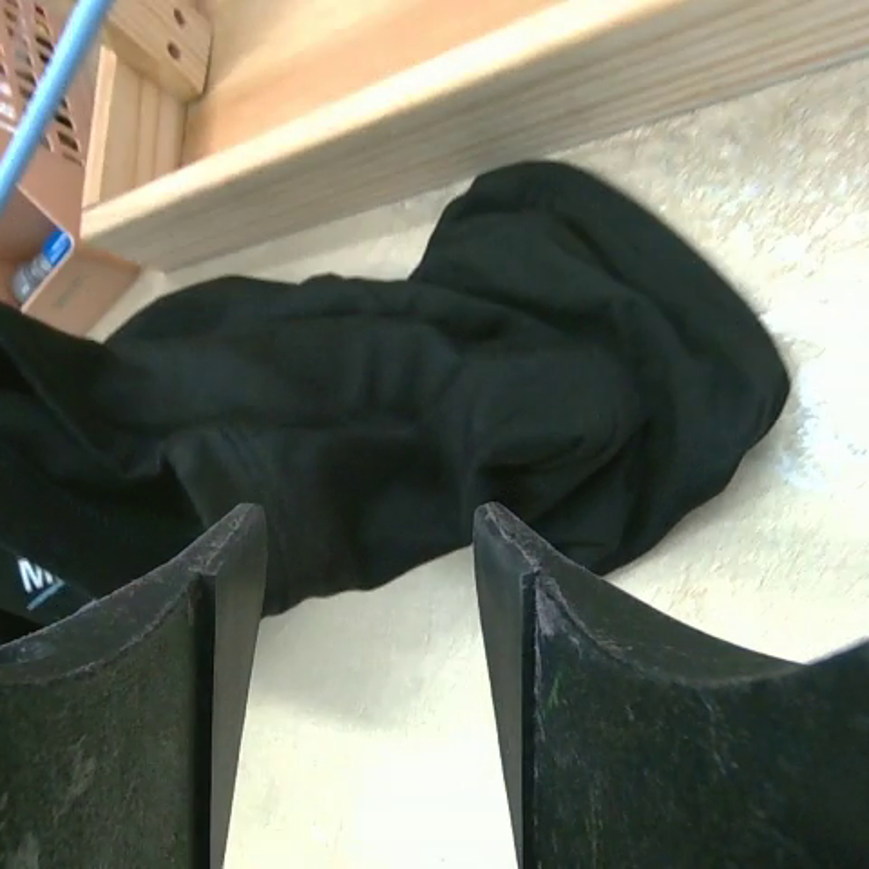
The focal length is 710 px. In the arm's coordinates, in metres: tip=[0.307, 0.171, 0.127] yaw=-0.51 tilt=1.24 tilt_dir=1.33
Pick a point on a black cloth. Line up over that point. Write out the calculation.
Black cloth: pixel (562, 370)
Going straight down, the gripper lands at: (583, 556)
Error right in the image ≈ 0.017 m (measured in the arm's xy plane; from this camera angle, the point appears left of the landing spot)
Error up in the image ≈ 0.048 m
Image right, in the arm's axes = (cos(yaw), sin(yaw)) = (cos(-0.51), sin(-0.51)) = (0.873, -0.488)
Image up, in the arm's axes = (-sin(yaw), cos(yaw)) = (0.488, 0.873)
Move = error right × image right + error up × image up = 0.017 × (0.873, -0.488) + 0.048 × (0.488, 0.873) = (0.038, 0.034) m
Target = tip + move = (0.307, 0.171) + (0.038, 0.034) = (0.345, 0.205) m
Length of the move = √(0.038² + 0.034²) = 0.051 m
Already lined up (within 0.02 m)? 0.051 ≥ 0.02, so no
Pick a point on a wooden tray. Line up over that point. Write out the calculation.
Wooden tray: pixel (339, 109)
Going straight down, the gripper lands at: (583, 556)
Error right in the image ≈ -0.055 m
Error up in the image ≈ 0.163 m
Image right, in the arm's axes = (cos(yaw), sin(yaw)) = (cos(-0.51), sin(-0.51)) = (0.873, -0.488)
Image up, in the arm's axes = (-sin(yaw), cos(yaw)) = (0.488, 0.873)
Move = error right × image right + error up × image up = -0.055 × (0.873, -0.488) + 0.163 × (0.488, 0.873) = (0.032, 0.169) m
Target = tip + move = (0.307, 0.171) + (0.032, 0.169) = (0.339, 0.340) m
Length of the move = √(0.032² + 0.169²) = 0.172 m
Already lined up (within 0.02 m)? 0.172 ≥ 0.02, so no
